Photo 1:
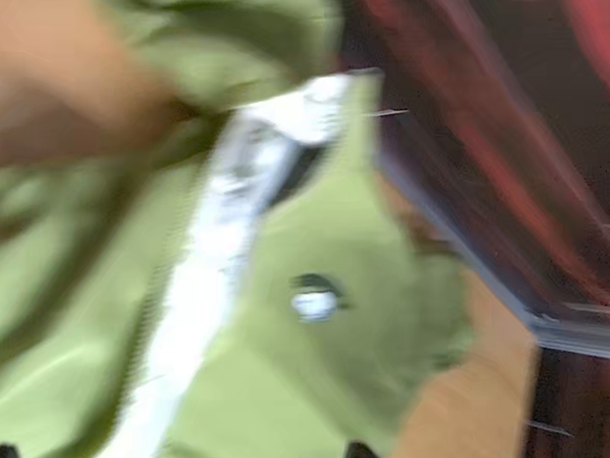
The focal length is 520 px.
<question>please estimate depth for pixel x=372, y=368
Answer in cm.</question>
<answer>51.8</answer>
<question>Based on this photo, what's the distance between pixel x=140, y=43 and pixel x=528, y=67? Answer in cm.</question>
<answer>31.6</answer>
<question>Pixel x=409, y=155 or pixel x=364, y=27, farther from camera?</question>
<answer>pixel x=409, y=155</answer>
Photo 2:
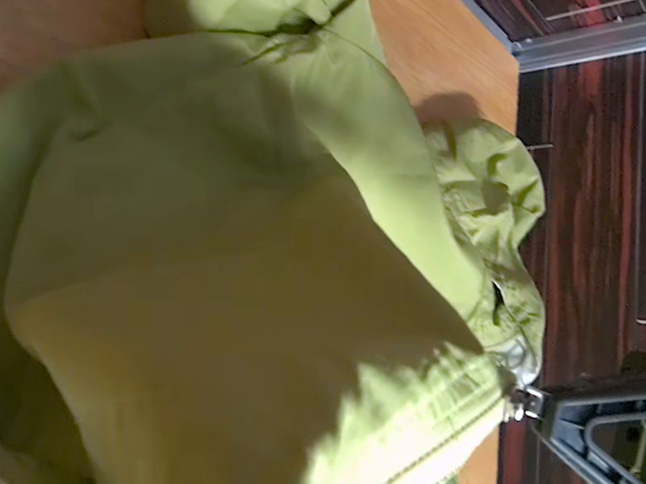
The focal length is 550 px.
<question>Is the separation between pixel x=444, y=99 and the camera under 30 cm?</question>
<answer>Nope.</answer>
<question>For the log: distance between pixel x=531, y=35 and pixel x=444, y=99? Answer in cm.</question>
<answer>27.8</answer>
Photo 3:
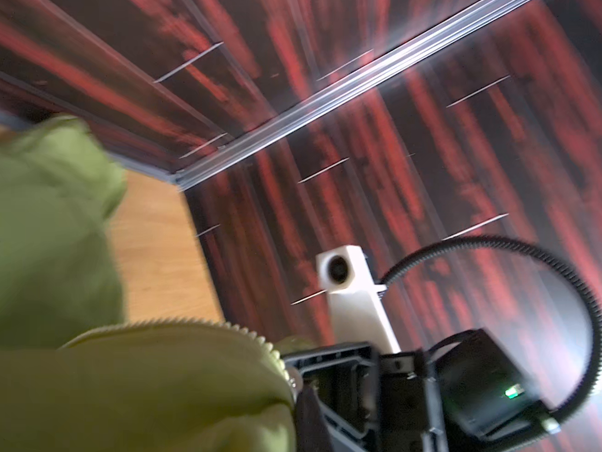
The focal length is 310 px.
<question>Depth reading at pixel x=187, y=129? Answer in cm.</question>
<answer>59.1</answer>
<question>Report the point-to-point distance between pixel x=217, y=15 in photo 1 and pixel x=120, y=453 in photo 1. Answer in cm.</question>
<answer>28.2</answer>
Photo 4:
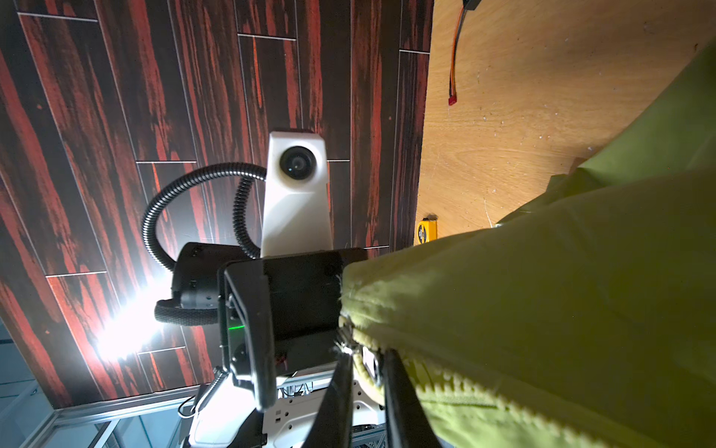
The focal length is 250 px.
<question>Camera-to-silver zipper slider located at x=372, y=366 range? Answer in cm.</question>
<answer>8.9</answer>
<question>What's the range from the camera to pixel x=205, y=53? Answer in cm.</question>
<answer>48.7</answer>
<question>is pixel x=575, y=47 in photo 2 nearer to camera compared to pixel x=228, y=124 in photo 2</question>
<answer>Nope.</answer>
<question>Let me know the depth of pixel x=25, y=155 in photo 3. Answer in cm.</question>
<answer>32.8</answer>
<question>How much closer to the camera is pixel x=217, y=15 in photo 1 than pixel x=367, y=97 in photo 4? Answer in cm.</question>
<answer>21.3</answer>
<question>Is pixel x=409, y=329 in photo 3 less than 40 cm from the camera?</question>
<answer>Nope.</answer>
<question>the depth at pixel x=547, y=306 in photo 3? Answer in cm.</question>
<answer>57.7</answer>
